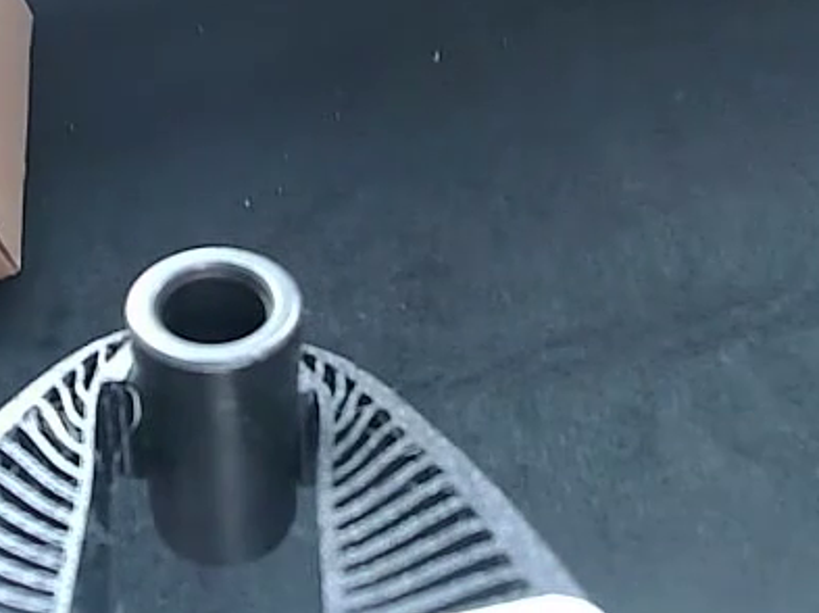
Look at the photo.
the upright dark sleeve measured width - 19 mm
